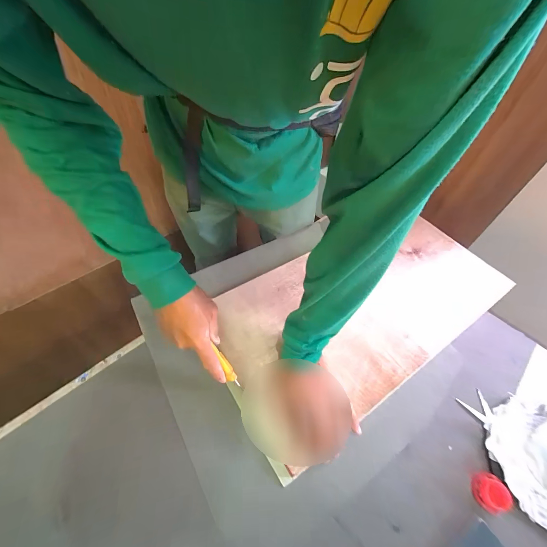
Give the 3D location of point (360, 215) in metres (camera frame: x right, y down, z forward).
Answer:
(0.075, -0.051, 0.228)

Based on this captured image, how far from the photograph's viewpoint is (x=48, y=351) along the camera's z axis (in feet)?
2.274

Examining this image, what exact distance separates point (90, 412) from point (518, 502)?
24.97 inches

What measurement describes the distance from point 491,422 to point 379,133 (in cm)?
47.5

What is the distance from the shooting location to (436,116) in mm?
165

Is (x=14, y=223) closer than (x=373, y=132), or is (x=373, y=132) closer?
(x=373, y=132)

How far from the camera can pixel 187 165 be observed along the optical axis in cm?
45.2

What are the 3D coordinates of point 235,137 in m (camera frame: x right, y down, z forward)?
(-0.056, -0.201, 0.390)

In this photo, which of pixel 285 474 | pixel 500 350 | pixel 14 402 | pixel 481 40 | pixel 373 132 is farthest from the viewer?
pixel 14 402

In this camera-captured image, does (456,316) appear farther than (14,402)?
No

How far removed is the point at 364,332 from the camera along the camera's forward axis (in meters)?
0.484

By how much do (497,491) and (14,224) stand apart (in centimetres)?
89.9

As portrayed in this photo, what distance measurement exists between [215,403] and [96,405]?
0.679 ft

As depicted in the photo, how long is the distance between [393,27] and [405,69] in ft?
0.082

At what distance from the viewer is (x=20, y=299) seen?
0.607m

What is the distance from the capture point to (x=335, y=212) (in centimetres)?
25.3

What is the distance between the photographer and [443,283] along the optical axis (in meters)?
0.571

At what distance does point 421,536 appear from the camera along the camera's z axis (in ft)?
1.083

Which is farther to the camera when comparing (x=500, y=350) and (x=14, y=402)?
(x=14, y=402)

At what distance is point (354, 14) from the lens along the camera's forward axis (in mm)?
162

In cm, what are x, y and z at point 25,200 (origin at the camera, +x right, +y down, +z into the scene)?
(-47.3, -13.9, 50.3)

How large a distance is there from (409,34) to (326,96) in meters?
0.095

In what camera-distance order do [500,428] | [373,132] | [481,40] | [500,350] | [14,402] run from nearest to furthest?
[481,40] < [373,132] < [500,428] < [500,350] < [14,402]
